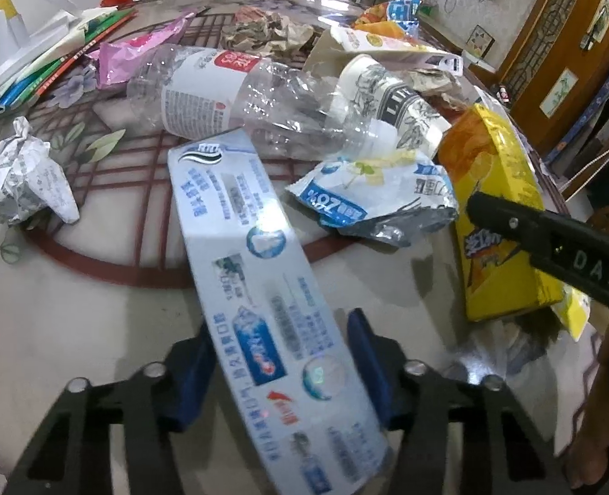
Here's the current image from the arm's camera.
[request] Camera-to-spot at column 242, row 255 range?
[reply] 9.4 cm.
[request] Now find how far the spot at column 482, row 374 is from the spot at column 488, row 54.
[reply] 310.2 cm.
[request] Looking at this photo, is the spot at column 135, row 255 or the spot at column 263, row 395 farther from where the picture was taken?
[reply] The spot at column 135, row 255.
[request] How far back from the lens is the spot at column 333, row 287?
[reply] 14.6 cm.
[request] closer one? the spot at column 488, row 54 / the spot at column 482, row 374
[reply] The spot at column 482, row 374.
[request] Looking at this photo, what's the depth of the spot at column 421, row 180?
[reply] 12.9 cm.
